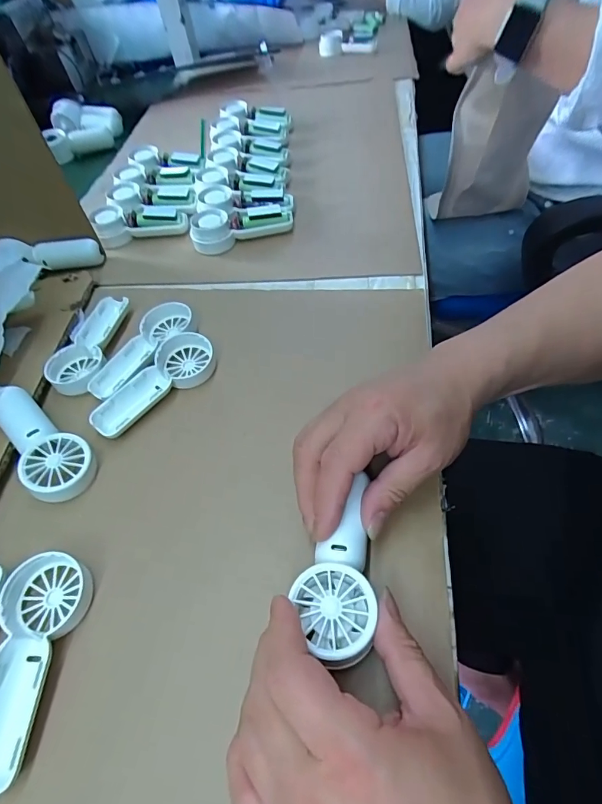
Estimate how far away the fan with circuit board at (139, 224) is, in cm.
49.9
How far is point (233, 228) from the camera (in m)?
0.464
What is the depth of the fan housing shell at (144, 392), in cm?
35.6
